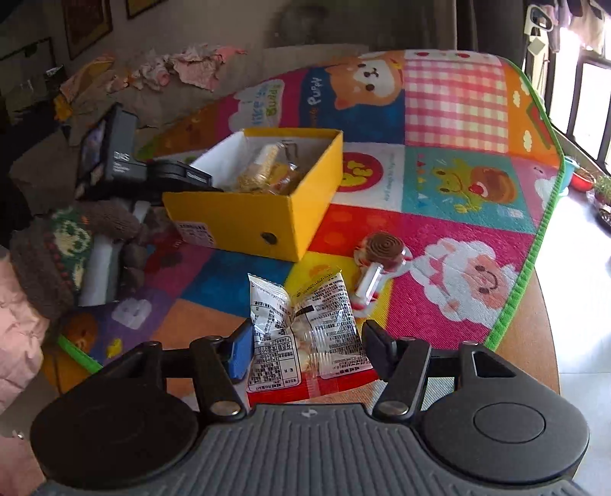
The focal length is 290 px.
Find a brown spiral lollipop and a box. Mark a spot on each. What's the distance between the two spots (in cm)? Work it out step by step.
Brown spiral lollipop: at (385, 248), depth: about 27.7 cm
Box: at (274, 226), depth: about 26.4 cm
Gap across the image: about 10.9 cm
Depth gap = 27.7 - 26.4 = 1.3 cm
Distance = sqrt(gap across the image^2 + depth gap^2) = sqrt(10.9^2 + 1.3^2) = 11.0 cm
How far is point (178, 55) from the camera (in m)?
1.029
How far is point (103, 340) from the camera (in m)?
0.223
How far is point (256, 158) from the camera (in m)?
0.298
